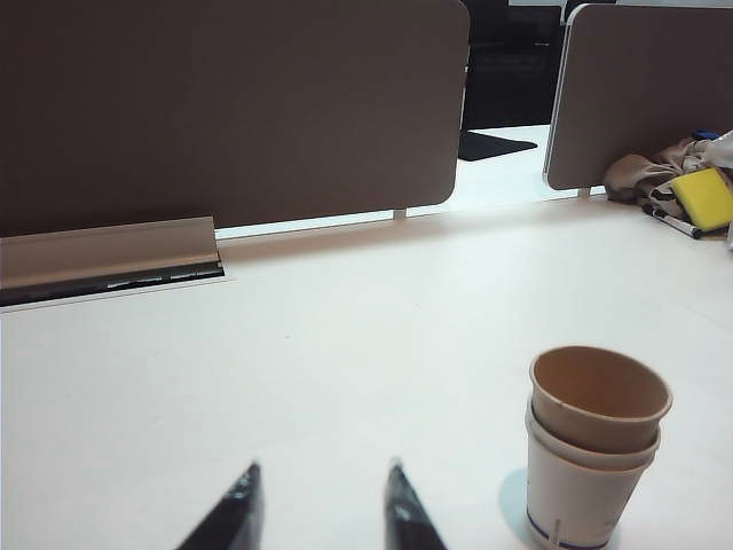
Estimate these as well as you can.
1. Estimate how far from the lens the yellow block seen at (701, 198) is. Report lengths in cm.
~86.9 cm
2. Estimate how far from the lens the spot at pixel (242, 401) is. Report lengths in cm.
~47.1 cm
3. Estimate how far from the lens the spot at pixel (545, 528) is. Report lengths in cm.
~32.9 cm
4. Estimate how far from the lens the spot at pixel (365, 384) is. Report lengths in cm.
~49.6 cm
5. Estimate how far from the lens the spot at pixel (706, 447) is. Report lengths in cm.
~42.2 cm
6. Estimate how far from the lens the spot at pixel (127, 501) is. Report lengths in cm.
~37.0 cm
